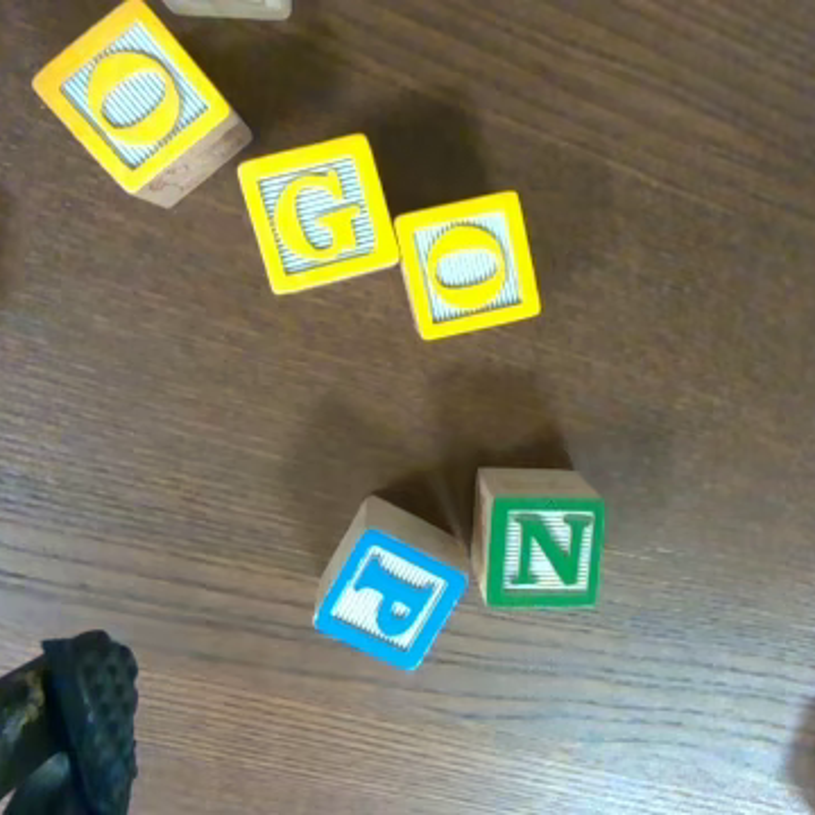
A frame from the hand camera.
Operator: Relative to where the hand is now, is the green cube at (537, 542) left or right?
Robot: Right.
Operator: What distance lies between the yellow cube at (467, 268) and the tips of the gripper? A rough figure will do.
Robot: 4 inches.
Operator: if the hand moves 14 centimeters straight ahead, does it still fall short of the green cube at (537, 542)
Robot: Nope.
